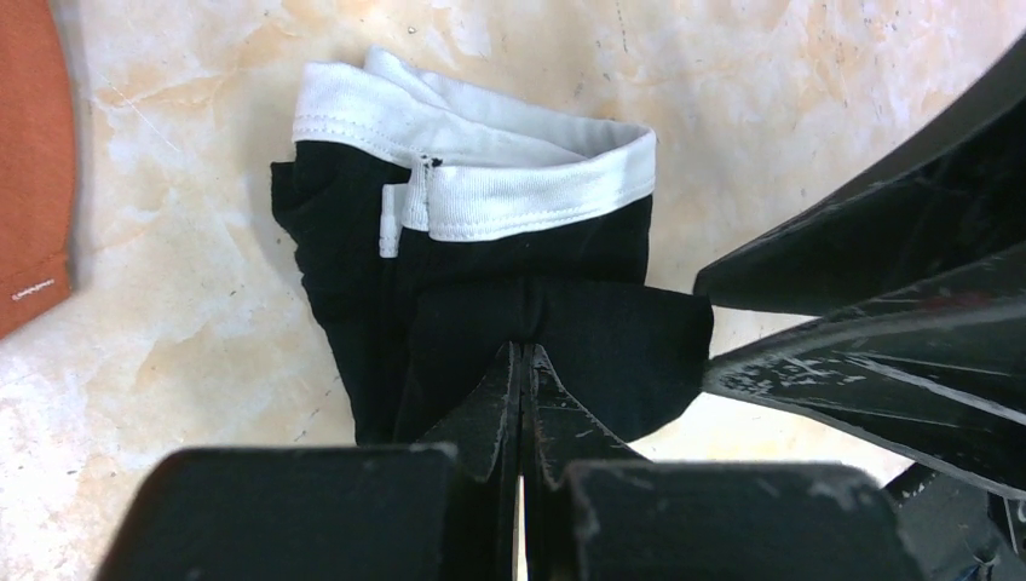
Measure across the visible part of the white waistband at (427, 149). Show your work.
Actual size: about 8.5 cm
Edge pixels: (297, 111), (619, 206)
Apparent size = sqrt((619 - 297)^2 + (206 - 111)^2) = 336 px
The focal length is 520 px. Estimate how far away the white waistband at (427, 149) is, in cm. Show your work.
Depth = focal length * actual size / apparent size = 520 * 8.5 / 336 = 13.2 cm
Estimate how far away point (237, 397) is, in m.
0.14
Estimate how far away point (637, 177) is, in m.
0.15
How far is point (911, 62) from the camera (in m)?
0.26
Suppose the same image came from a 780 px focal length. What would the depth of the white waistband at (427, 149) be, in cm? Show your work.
Depth = focal length * actual size / apparent size = 780 * 8.5 / 336 = 19.7 cm
